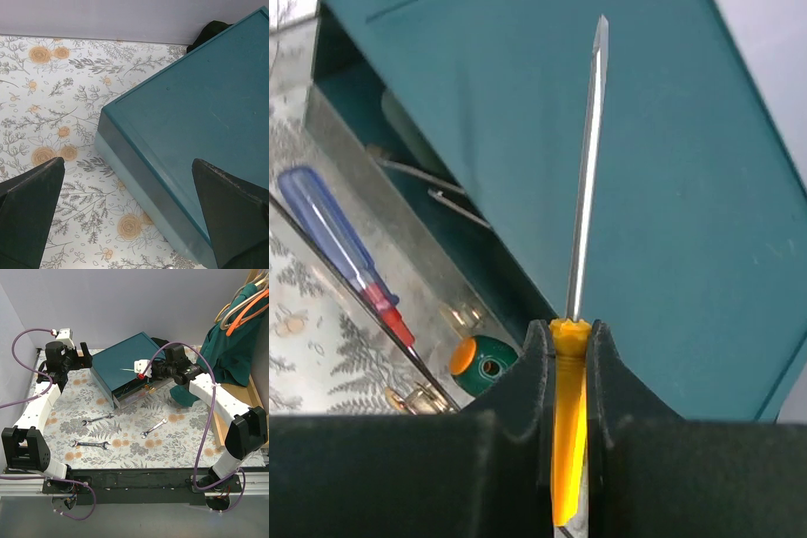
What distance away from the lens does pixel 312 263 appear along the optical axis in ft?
1.055

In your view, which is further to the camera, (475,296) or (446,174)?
(475,296)

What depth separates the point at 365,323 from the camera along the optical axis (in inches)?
13.17

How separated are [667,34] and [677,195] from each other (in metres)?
0.101

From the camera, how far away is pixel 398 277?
0.347m

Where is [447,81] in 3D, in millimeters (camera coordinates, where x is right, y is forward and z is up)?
(-39, 207, 82)

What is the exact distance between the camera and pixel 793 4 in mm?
449

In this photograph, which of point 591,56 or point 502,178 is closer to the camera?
point 502,178

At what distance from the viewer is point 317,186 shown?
234 mm

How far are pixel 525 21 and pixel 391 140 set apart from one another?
0.326 feet

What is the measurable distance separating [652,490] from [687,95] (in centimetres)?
29.3

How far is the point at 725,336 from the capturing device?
0.282 m

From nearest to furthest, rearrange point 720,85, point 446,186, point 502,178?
point 502,178 < point 446,186 < point 720,85

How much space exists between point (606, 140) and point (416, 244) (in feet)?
0.481

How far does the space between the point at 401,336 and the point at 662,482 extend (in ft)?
0.760

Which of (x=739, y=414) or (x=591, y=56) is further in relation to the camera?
(x=739, y=414)

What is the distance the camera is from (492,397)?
0.286 feet

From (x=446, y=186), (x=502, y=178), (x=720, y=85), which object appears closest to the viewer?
(x=502, y=178)

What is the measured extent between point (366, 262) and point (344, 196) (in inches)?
4.54

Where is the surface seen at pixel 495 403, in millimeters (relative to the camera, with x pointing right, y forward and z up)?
(-8, 84, -24)

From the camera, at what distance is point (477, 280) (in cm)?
28.6

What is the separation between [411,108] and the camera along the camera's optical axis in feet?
0.645

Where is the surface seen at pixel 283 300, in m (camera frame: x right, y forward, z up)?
(-0.164, 0.312, -0.020)
